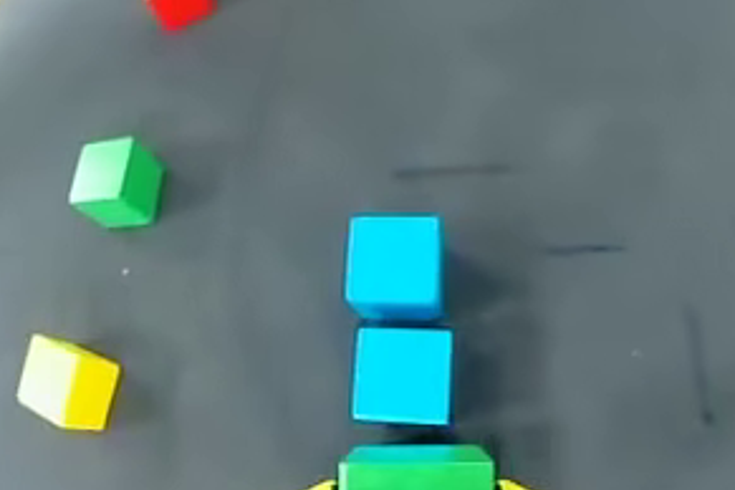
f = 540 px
For a grab at the centre of this view, which way would the grab be too far relative to the yellow cube at column 69, row 382, left or right?
Answer: right
If the blue cube at column 405, row 364 were nudged slightly leftward in the image, would it get farther sideways from the yellow cube at column 69, row 382?
Answer: no
If the green cube at column 119, row 173 should be pushed toward the blue cube at column 405, row 364, do the fingers go on its right or left side in the camera image?
Answer: left
